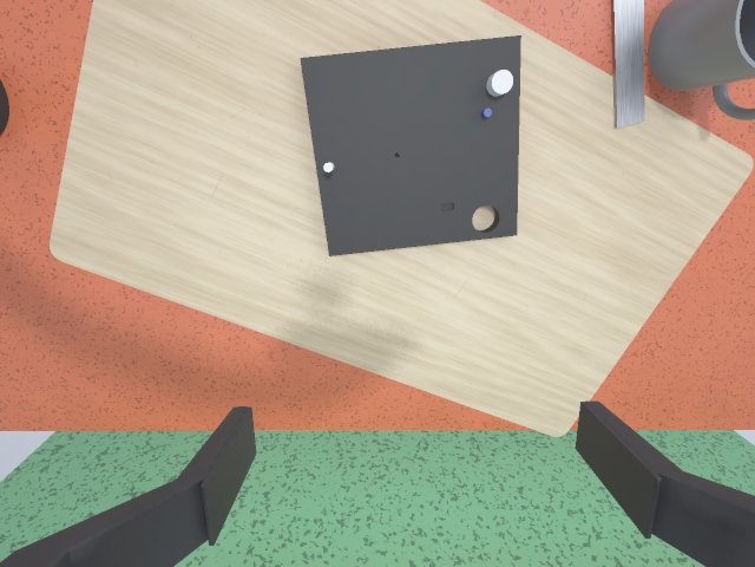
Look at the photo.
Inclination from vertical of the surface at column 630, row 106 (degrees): 90°
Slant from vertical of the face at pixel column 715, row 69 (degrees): 0°
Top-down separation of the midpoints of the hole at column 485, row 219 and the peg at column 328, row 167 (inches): 6.5 inches
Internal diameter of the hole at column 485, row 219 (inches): 1.1 inches
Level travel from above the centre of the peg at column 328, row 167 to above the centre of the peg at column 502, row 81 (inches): 6.8 inches
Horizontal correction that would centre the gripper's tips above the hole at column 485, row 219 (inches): 4.6 inches
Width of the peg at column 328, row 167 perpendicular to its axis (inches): 0.3 inches
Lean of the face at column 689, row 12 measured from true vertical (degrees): 0°
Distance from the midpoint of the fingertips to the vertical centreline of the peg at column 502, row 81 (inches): 6.9 inches
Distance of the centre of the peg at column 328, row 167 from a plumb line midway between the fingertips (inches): 2.9 inches
